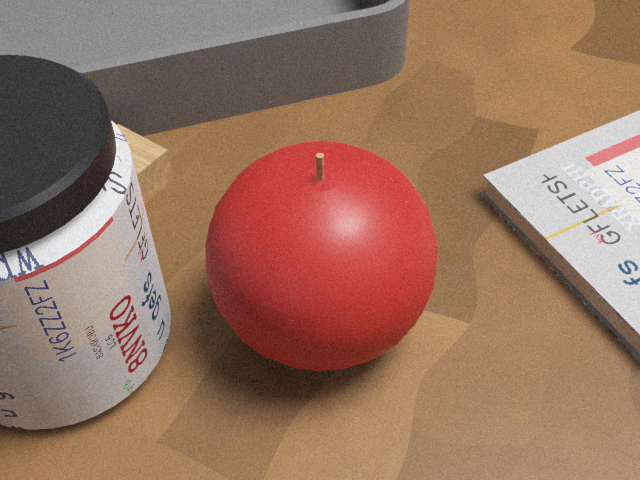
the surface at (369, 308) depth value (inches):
9.9
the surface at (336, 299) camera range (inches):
9.7
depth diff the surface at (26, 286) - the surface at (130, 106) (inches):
-5.9
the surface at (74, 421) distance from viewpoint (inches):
10.9
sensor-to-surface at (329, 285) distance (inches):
9.6
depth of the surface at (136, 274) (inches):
10.2
